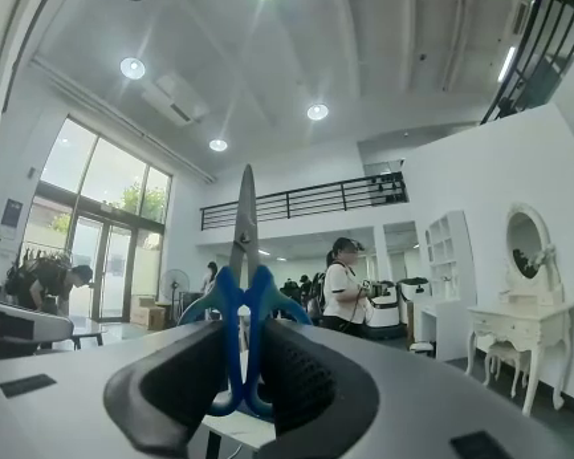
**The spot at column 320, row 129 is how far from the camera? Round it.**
Maybe 19 ft.

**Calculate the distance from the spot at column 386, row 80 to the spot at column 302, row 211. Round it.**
approx 15 ft

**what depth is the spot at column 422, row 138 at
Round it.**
Estimated at 18 ft.

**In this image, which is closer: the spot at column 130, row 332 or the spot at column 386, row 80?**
Should be the spot at column 130, row 332.

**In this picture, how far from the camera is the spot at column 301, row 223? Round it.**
Approximately 17 ft.

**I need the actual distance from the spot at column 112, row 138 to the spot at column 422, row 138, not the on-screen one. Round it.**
About 29 ft apart.

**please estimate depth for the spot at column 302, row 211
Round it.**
It's about 18 ft away.

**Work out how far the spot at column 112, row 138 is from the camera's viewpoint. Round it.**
It's about 11 ft away.

